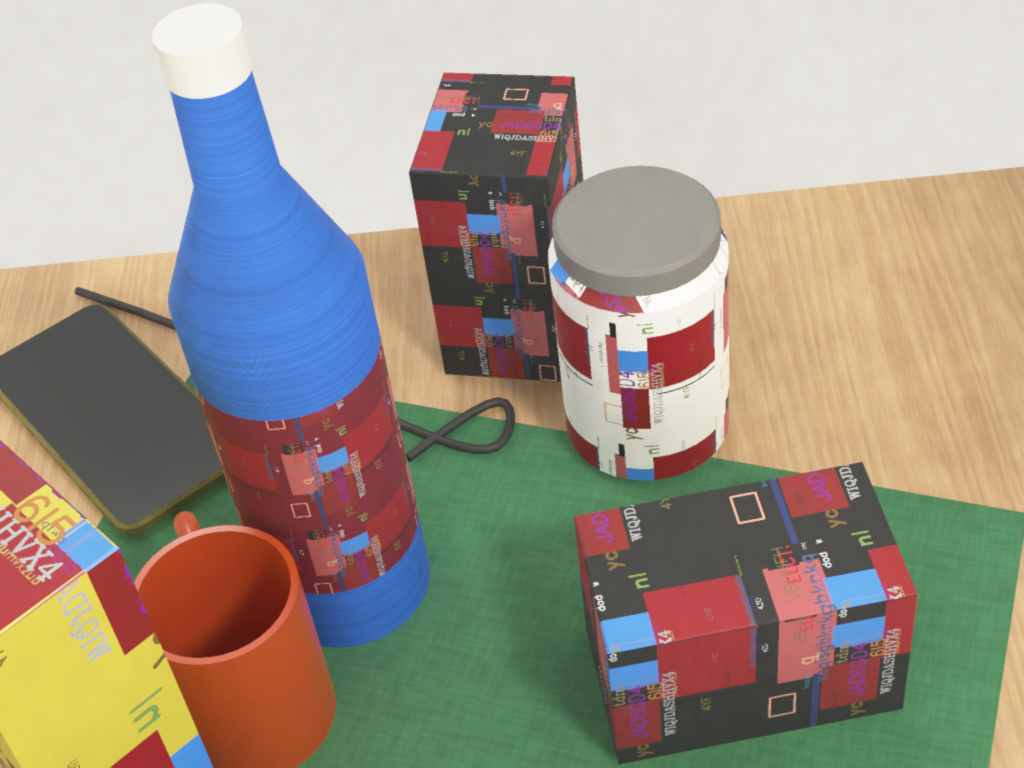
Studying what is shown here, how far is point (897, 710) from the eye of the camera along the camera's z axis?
2.287 ft

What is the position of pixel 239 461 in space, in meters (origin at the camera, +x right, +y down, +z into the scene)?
(-0.108, 0.031, 0.665)

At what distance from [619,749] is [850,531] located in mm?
129

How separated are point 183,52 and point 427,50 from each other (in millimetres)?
1720

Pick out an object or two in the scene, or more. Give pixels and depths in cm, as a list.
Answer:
- bottle [286,348]: 61.3 cm
- jar [642,321]: 71.3 cm

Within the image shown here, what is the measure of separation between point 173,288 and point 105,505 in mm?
214

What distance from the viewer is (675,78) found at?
213.9 cm

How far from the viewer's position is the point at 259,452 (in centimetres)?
65.3

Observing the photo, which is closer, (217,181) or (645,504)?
(217,181)

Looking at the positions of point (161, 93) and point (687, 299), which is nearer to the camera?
point (687, 299)

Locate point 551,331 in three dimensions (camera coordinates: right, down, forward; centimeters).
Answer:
(1.9, -2.6, 82.1)

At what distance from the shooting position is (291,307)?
608 mm

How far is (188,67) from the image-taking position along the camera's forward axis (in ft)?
1.801

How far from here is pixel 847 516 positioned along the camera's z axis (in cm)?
66.7

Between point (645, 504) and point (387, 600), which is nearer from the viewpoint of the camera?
point (645, 504)

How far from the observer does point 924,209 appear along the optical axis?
0.910m

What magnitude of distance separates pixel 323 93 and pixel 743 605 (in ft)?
5.413

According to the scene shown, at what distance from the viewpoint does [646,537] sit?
26.37 inches
